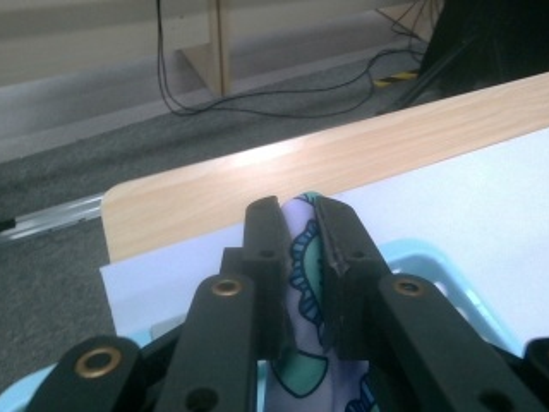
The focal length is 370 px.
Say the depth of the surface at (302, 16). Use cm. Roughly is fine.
141 centimeters.

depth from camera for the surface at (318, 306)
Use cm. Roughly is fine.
9 centimeters.

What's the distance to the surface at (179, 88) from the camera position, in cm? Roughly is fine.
151 centimeters.

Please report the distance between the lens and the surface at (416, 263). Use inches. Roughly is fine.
8 inches.

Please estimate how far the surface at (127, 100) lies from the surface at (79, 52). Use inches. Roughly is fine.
14 inches.

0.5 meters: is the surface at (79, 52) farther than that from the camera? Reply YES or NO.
YES.

